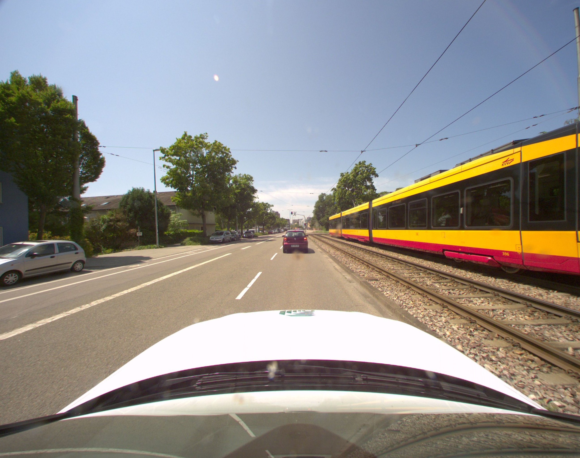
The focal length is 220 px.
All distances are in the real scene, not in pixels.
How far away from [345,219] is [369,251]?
42.7 feet

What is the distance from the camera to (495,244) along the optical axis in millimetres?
5815

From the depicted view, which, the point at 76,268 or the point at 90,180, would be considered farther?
the point at 90,180

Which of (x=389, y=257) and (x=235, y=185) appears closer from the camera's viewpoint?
(x=389, y=257)

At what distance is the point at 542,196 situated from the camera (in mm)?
4740

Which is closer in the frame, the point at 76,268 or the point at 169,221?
the point at 76,268

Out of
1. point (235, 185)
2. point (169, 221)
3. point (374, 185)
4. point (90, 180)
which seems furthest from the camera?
point (374, 185)

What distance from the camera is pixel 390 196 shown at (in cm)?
1254

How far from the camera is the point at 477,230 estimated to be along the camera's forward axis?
6390 millimetres

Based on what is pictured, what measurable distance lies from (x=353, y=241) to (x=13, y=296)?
22.3 meters

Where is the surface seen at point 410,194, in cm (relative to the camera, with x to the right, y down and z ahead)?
(547, -155, 1016)

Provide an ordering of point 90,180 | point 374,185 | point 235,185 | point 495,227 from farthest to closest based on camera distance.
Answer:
point 374,185 → point 235,185 → point 90,180 → point 495,227

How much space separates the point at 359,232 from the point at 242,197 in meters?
27.8

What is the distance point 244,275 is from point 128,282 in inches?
141

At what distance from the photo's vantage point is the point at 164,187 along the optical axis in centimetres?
2916

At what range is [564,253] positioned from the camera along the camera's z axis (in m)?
4.36

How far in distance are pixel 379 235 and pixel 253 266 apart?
9072 millimetres

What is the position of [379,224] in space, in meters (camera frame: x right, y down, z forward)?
(5.54, -0.18, 14.09)

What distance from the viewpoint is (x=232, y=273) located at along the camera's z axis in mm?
7648

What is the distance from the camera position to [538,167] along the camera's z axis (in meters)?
4.75

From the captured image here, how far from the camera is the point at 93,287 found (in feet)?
21.0

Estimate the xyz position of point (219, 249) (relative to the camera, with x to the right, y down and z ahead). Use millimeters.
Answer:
(-6642, 1881, 19258)

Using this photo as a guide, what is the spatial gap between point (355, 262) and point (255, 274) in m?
4.44
